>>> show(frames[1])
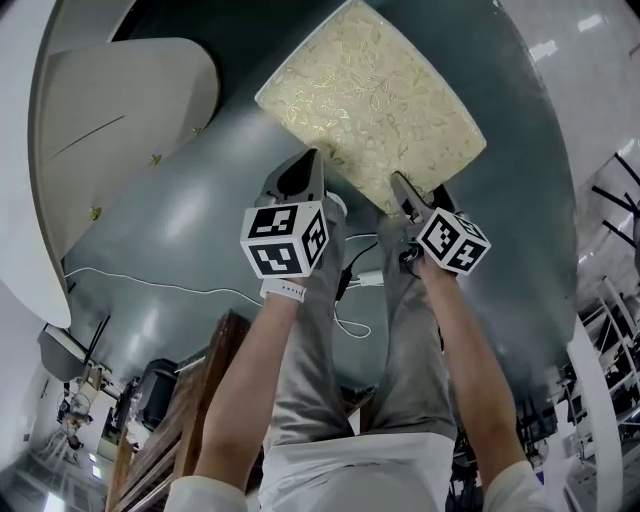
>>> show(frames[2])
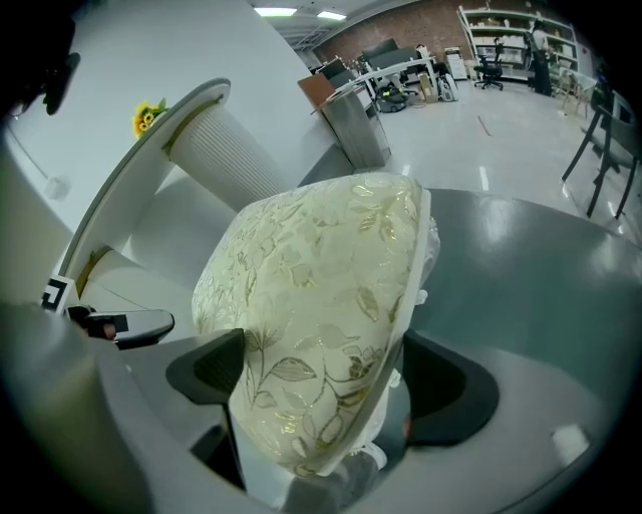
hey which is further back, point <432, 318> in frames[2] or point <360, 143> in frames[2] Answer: Point <360, 143> in frames[2], I'd say.
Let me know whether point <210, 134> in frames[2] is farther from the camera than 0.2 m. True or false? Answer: true
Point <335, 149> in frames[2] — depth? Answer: Close to 1.310 m.
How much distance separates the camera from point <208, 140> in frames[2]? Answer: Around 0.335 m.
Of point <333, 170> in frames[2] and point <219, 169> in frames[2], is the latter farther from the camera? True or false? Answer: false
